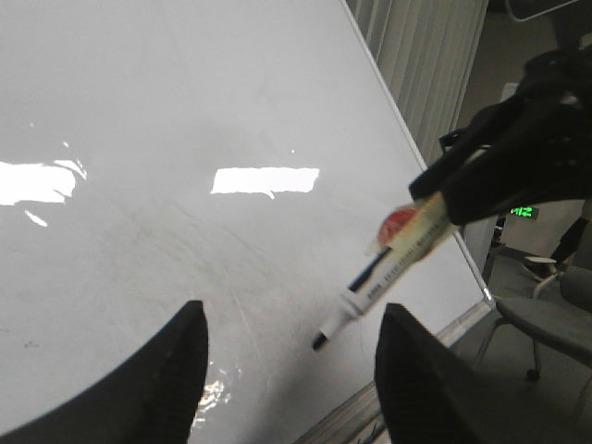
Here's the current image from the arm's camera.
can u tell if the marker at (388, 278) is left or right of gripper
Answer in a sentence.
To grasp the marker at (388, 278), the jaws have to slide right.
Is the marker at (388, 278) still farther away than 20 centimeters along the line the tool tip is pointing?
no
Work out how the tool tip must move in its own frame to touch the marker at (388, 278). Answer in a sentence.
It's 4.4 centimeters to the right, 3.4 centimeters down and 8.6 centimeters forward in the gripper's frame.
